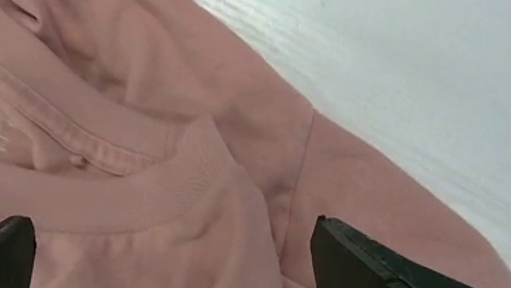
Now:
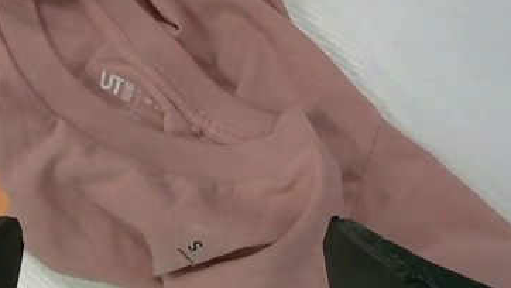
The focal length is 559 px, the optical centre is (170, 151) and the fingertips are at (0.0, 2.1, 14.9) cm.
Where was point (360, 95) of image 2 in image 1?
[284, 82]
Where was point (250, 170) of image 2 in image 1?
[151, 212]
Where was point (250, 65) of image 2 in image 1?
[141, 58]
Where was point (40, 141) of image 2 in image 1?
out of view
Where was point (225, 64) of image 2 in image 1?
[108, 59]
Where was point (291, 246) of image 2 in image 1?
out of view
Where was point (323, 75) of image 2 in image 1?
[234, 61]
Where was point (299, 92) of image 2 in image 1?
[207, 86]
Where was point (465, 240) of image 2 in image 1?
[424, 256]
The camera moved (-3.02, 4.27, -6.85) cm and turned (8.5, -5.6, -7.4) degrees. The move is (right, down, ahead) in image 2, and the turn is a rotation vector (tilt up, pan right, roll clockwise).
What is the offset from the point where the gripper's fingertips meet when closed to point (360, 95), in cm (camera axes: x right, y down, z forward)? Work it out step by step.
Match in image 1: (284, 82)
Lens distortion: small
Without the rotation = (284, 82) rotated by (-8.5, 5.6, 7.4) degrees = (344, 184)
Parallax in y = 184 - 95 = 89 px
Pixels from centre = 184 - 151 = 33 px
Depth = (focal length * move down - pixels from centre * move ahead) / parallax = (559 * 4.27 - 33 * (-6.85)) / 89 = (2386.93 - (-226.05)) / 89 = 2612.98 / 89 = 29.4 cm
Right of the camera = (x - centre x) * depth / focal length = (360 - 170) * 29.4 / 559 = 10.0 cm
Down from the camera = (y - centre y) * depth / focal length = (95 - 151) * 29.4 / 559 = -2.9 cm
Offset = (right, down, depth) - fingertips = (10.0, -2.9, 29.4) - (0.0, 2.1, 14.9) = (10.0, -5.0, 14.5) cm
Would the fingertips close on that exact spot? no
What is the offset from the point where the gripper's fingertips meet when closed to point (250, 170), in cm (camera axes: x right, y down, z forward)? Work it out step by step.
Match in image 1: (151, 212)
Lens distortion: small
Without the rotation = (151, 212) rotated by (-8.5, 5.6, 7.4) degrees = (192, 298)
Parallax in y = 298 - 170 = 128 px
Pixels from centre = 298 - 151 = 147 px
Depth = (focal length * move down - pixels from centre * move ahead) / parallax = (559 * 4.27 - 147 * (-6.85)) / 128 = (2386.93 - (-1006.95)) / 128 = 3393.88 / 128 = 26.5 cm
Right of the camera = (x - centre x) * depth / focal length = (250 - 170) * 26.5 / 559 = 3.8 cm
Down from the camera = (y - centre y) * depth / focal length = (170 - 151) * 26.5 / 559 = 0.9 cm
Offset = (right, down, depth) - fingertips = (3.8, 0.9, 26.5) - (0.0, 2.1, 14.9) = (3.8, -1.2, 11.6) cm
Would the fingertips close on that exact spot? no
